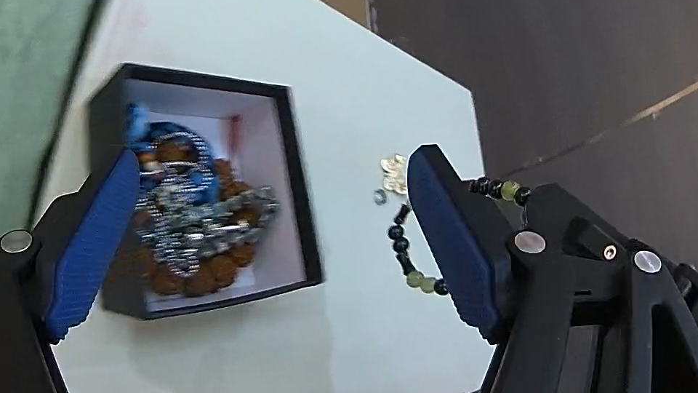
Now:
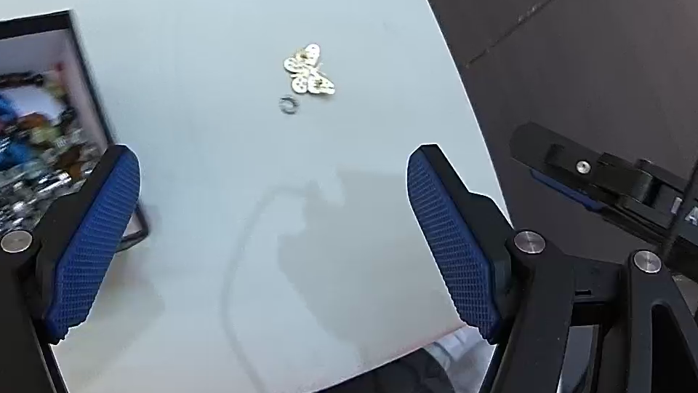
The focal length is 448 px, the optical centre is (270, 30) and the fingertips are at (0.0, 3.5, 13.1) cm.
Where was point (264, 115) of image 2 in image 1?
[363, 201]
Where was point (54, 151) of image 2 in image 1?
[241, 199]
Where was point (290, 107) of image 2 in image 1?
[380, 199]
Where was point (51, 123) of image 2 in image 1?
[234, 172]
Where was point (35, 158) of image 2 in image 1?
[222, 201]
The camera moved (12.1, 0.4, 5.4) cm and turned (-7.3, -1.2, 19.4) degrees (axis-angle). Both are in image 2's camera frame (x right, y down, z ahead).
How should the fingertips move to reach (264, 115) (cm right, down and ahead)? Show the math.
In image 1: (363, 201)
Lens distortion: too large to triangulate
Depth by eye ≈ 29.8 cm
Right of the camera = (x - centre x) * depth / focal length = (264 - 270) * 29.8 / 448 = -0.4 cm
Down from the camera = (y - centre y) * depth / focal length = (115 - 30) * 29.8 / 448 = 5.7 cm
From the fingertips = (right, down, depth) - fingertips = (-0.4, 5.7, 29.8) - (0.0, 3.5, 13.1) = (-0.4, 2.2, 16.7) cm
Between the fingers? no
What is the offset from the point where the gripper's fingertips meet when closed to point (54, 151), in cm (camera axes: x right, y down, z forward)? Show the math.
In image 1: (241, 199)
Lens distortion: too large to triangulate
Depth by eye ≈ 19.7 cm
Right of the camera ≈ -10.6 cm
Down from the camera ≈ 5.9 cm
From the fingertips = (right, down, depth) - fingertips = (-10.6, 5.9, 19.7) - (0.0, 3.5, 13.1) = (-10.6, 2.4, 6.6) cm
Between the fingers? no
